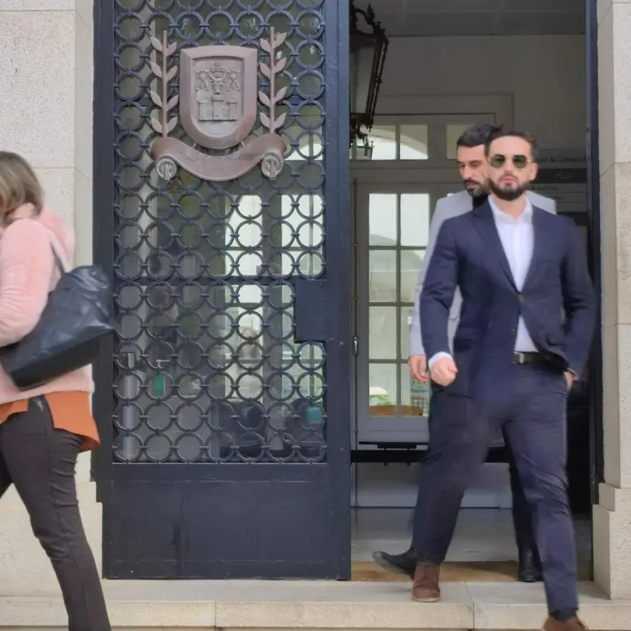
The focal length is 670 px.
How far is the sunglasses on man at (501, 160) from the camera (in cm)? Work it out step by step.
Endpoints: (488, 161), (527, 161)
Actual size ≈ 14.3 cm
Size in the image = 527 - 488 = 39 px
Depth = focal length × actual size / size in the image = 670 × 14.3 / 39 = 245.7 cm
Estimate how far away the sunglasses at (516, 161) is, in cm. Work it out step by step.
Endpoints: (488, 160), (527, 161)
Actual size ≈ 14.3 cm
Size in the image = √((527 - 488)² + (161 - 160)²) = 39 px
Depth = focal length × actual size / size in the image = 670 × 14.3 / 39 = 245.7 cm
